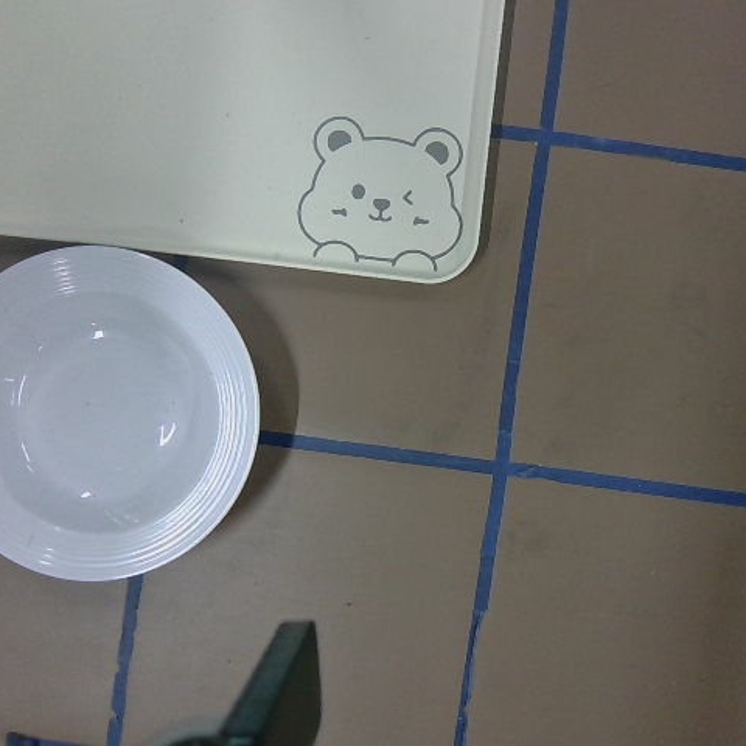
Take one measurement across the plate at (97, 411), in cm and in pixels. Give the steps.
True span ≈ 22.2 cm
Edges: (119, 250), (119, 578)
Span in pixels = 578 − 250 = 328 px
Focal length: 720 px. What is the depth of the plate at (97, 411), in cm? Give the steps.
Distance = focal length × true span / span in pixels = 720 × 22.2 / 328 = 48.7 cm
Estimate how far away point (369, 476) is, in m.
0.52
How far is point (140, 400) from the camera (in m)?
0.51
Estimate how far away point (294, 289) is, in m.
0.51
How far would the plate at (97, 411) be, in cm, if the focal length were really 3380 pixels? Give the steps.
Distance = focal length × true span / span in pixels = 3380 × 22.2 / 328 = 228.8 cm
